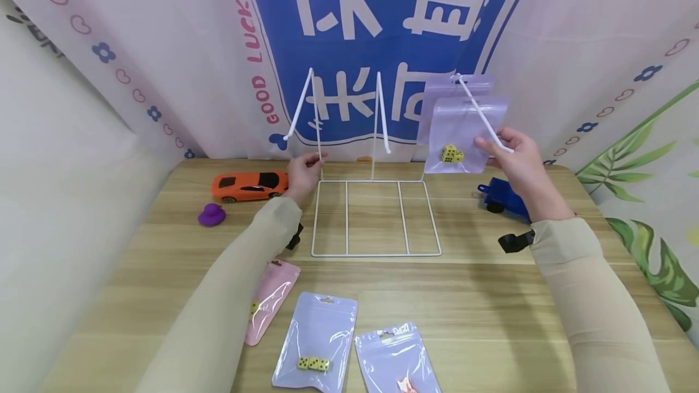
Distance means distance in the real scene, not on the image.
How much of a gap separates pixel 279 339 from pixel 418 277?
0.26 metres

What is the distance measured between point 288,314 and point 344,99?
1.422 feet

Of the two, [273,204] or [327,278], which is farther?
[327,278]

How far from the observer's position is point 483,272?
49.6 centimetres

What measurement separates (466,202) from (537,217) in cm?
23.7

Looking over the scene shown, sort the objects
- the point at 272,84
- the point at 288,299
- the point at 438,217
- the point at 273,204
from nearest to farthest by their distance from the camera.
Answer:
the point at 273,204 < the point at 288,299 < the point at 272,84 < the point at 438,217

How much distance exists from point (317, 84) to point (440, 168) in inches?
10.43

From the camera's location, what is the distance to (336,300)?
1.500 feet

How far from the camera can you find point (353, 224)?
55.3cm

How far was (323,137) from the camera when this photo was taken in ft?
1.88

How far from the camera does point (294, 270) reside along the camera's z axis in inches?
18.91

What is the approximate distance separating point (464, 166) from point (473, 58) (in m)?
0.21

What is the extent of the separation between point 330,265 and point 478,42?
492 mm

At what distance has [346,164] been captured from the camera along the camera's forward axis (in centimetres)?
66.0

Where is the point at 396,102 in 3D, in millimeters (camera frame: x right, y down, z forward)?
(75, -203, 508)

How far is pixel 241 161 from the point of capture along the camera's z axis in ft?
2.11

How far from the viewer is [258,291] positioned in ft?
1.49

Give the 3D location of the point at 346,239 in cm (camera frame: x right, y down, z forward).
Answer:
(-2.3, 9.6, 53.1)

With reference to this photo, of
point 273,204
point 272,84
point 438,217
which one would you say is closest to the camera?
point 273,204

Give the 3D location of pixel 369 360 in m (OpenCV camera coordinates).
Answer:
(0.017, 0.273, 0.395)

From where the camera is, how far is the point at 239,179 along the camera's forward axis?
573 mm

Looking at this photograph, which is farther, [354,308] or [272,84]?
[272,84]

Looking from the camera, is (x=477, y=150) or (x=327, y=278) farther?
(x=327, y=278)
